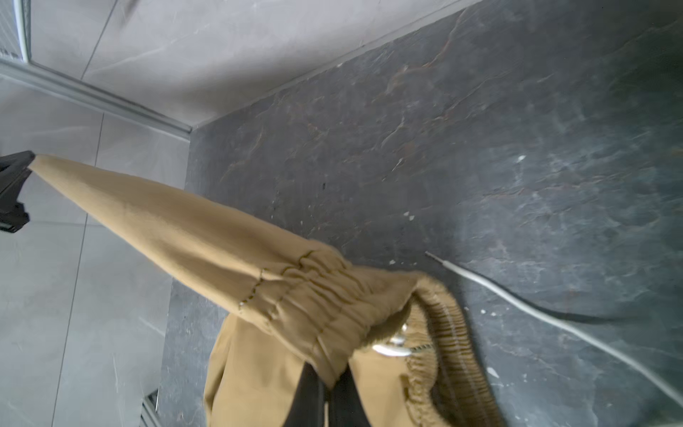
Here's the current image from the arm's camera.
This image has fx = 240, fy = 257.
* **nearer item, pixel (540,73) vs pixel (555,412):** Pixel (555,412)
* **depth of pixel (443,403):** 9 inches
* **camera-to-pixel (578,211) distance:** 7 inches
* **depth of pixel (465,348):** 9 inches
